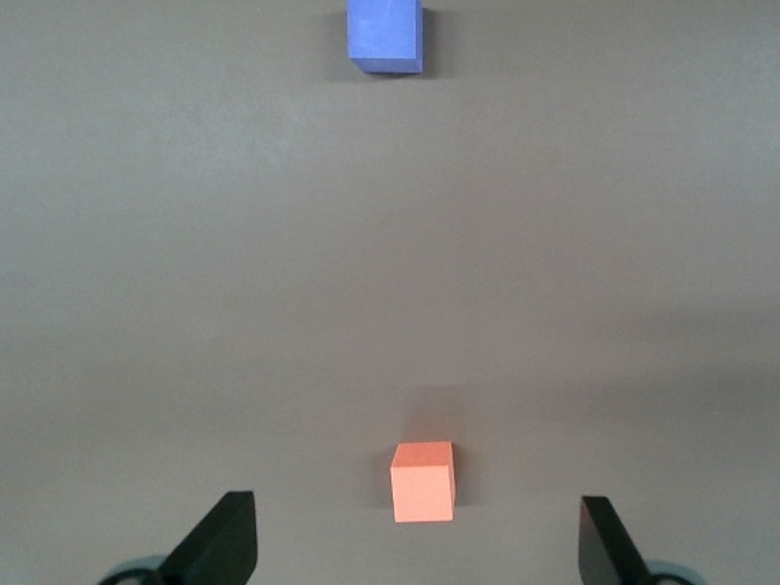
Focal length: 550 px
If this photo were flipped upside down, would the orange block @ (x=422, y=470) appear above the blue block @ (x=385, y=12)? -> Yes.
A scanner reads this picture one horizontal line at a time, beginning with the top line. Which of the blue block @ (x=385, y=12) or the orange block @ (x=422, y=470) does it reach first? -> The blue block.
